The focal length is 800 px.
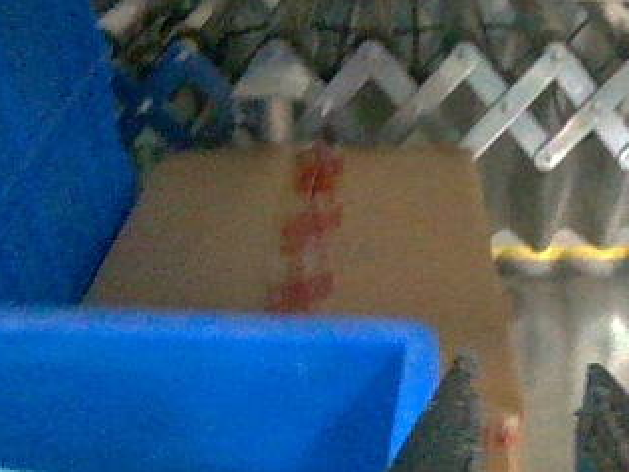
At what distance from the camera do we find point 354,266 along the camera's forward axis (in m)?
0.79

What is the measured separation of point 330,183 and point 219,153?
6.29 inches

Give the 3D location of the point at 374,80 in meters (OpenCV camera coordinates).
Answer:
(0.075, -0.196, 1.001)

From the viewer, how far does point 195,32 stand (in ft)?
3.40

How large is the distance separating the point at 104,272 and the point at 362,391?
0.44m

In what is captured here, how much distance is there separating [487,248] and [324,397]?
392 mm

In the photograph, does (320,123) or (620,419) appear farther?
(320,123)

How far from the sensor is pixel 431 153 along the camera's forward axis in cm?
96.5

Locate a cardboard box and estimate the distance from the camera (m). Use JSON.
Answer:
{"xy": [322, 236], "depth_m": 0.834}

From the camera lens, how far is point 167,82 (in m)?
1.03

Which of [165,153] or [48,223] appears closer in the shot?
[48,223]

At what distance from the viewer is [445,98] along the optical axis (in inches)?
38.88

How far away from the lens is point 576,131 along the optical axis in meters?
0.98

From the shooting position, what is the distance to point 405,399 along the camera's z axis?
0.38 metres

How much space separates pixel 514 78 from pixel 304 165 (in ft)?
0.94

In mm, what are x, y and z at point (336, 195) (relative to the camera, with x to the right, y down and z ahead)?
(26, -45, 900)

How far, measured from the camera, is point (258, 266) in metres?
0.80

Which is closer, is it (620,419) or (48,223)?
(620,419)
